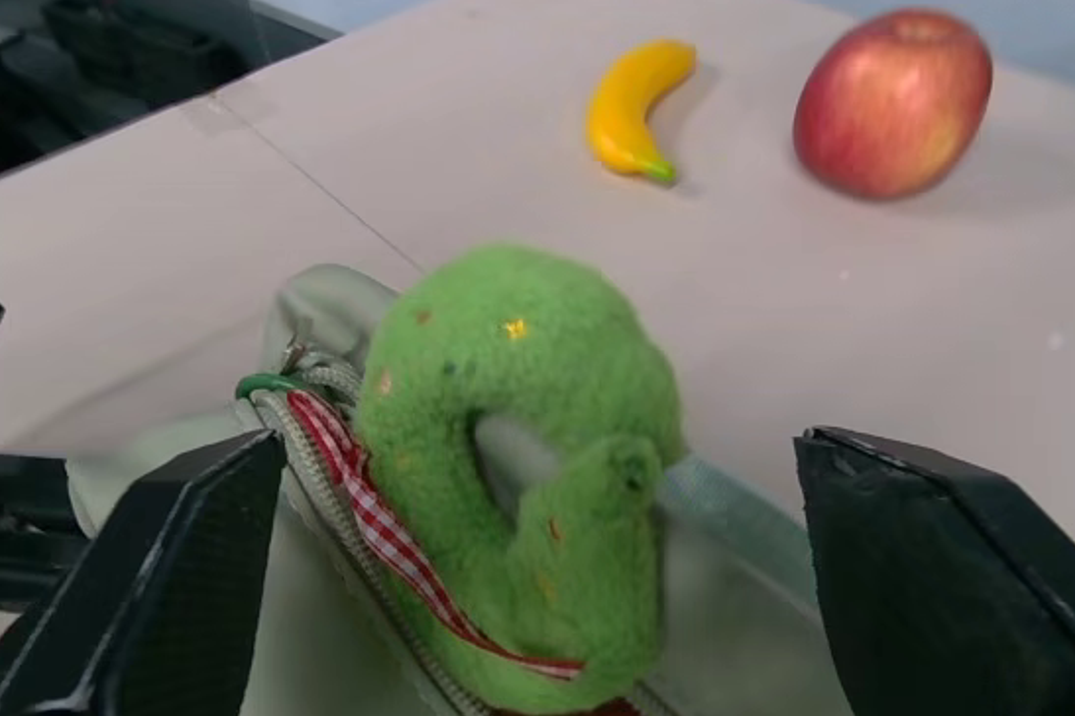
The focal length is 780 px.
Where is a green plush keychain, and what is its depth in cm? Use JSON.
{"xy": [517, 341], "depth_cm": 11.9}
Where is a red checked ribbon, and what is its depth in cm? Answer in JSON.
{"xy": [386, 537], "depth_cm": 12.9}
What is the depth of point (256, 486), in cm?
9.1
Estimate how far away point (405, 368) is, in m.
0.13
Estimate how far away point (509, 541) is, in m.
0.12
